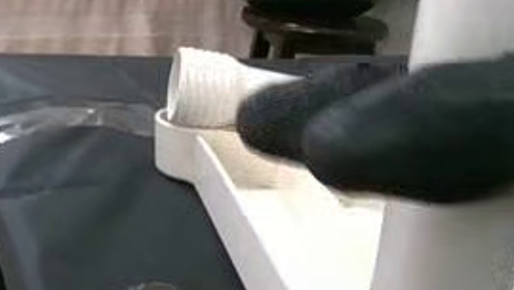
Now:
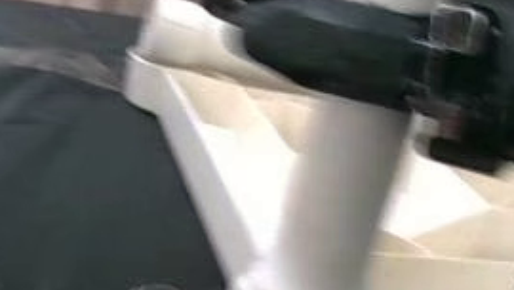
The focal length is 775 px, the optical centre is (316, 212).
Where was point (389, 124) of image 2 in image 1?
moved
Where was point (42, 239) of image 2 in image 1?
out of view
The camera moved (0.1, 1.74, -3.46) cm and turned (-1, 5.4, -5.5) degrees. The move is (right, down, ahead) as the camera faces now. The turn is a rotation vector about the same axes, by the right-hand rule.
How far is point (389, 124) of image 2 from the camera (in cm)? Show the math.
In image 1: it moved, so can't triangulate
Depth ≈ 24.9 cm
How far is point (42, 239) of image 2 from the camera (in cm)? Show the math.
In image 1: out of view, so can't triangulate
Depth ≈ 37.0 cm
